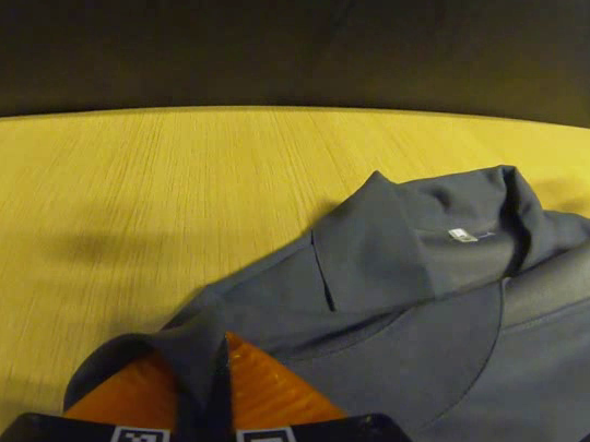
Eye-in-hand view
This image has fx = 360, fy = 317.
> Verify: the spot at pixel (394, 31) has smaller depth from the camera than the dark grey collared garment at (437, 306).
No
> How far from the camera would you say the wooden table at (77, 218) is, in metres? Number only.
0.207
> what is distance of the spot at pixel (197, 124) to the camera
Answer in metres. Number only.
0.294
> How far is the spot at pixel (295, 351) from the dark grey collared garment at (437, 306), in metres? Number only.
0.094
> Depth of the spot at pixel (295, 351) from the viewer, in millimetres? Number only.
173
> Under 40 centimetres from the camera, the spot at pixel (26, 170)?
Yes
